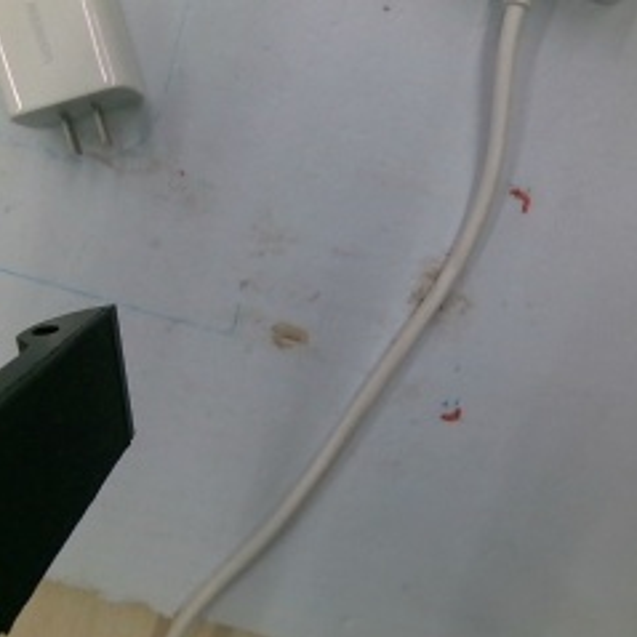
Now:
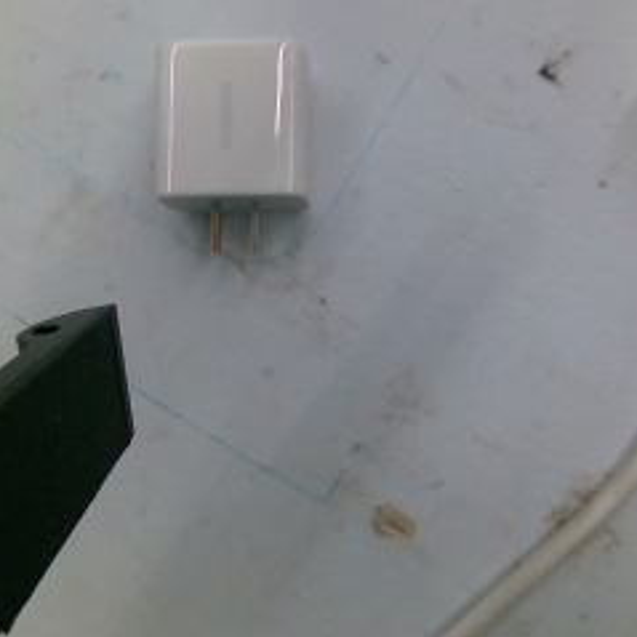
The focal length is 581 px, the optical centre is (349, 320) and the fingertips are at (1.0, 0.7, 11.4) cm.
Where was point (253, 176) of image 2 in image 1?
[80, 80]
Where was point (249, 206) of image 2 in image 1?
[90, 108]
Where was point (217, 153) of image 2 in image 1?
[43, 68]
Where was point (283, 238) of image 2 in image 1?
[134, 129]
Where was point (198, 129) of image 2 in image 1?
[22, 51]
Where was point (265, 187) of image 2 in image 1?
[92, 87]
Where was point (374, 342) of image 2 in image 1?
[233, 196]
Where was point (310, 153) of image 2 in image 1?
[131, 47]
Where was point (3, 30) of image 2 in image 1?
out of view
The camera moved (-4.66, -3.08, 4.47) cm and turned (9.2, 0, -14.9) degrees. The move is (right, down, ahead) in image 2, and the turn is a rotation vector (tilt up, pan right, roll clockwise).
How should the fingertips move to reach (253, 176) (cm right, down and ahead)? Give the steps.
In image 1: (80, 80)
Lens distortion: small
Without the rotation = (80, 80) rotated by (-9.2, 0, 14.9) degrees = (151, 126)
Shift in x = 151 − 253 = -102 px
Pixels from centre = 151 − 349 = -198 px
Depth = (focal length × move right − pixels from centre × move ahead) / shift = (581 × (-4.66) − (-198) × 4.47) / (-102) = (-2707.46 − (-885.06)) / (-102) = -1822.4 / (-102) = 17.9 cm
Right of the camera = (x − centre x) × depth / focal length = (253 − 349) × 17.9 / 581 = -3.0 cm
Down from the camera = (y − centre y) × depth / focal length = (176 − 320) × 17.9 / 581 = -4.4 cm
From the fingertips = (right, down, depth) − fingertips = (-3.0, -4.4, 17.9) − (1.0, 0.7, 11.4) = (-4.0, -5.1, 6.5) cm
Is that point where the fingertips would close? no
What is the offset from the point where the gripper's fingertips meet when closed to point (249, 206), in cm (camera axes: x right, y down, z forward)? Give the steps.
In image 1: (90, 108)
Lens distortion: small
Without the rotation = (90, 108) rotated by (-9.2, 0, 14.9) degrees = (152, 152)
Shift in x = 152 − 249 = -97 px
Pixels from centre = 152 − 349 = -197 px
Depth = (focal length × move right − pixels from centre × move ahead) / shift = (581 × (-4.66) − (-197) × 4.47) / (-97) = (-2707.46 − (-880.59)) / (-97) = -1826.87 / (-97) = 18.8 cm
Right of the camera = (x − centre x) × depth / focal length = (249 − 349) × 18.8 / 581 = -3.2 cm
Down from the camera = (y − centre y) × depth / focal length = (206 − 320) × 18.8 / 581 = -3.7 cm
From the fingertips = (right, down, depth) − fingertips = (-3.2, -3.7, 18.8) − (1.0, 0.7, 11.4) = (-4.2, -4.4, 7.4) cm
Is that point where the fingertips would close? no
